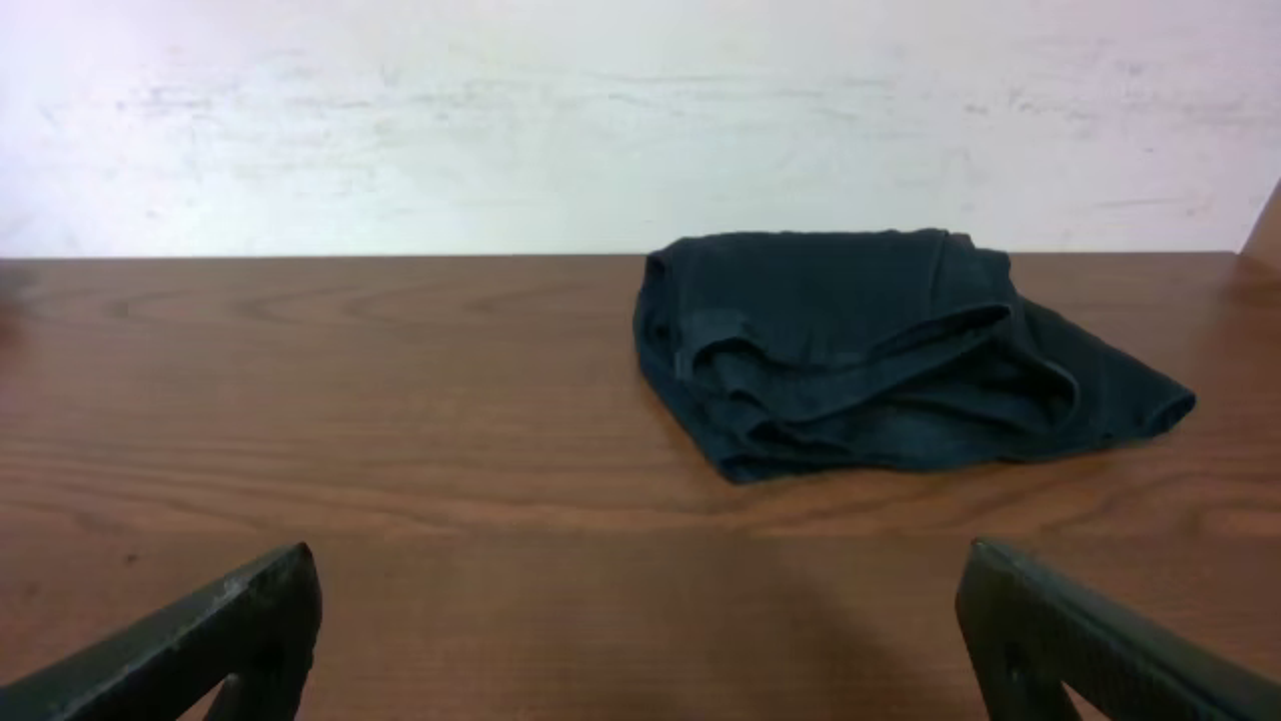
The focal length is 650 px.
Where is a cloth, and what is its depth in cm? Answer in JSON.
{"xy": [847, 349], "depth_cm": 39.8}
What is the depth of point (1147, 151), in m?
0.56
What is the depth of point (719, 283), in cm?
44.0
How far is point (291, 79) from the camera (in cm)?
54.1
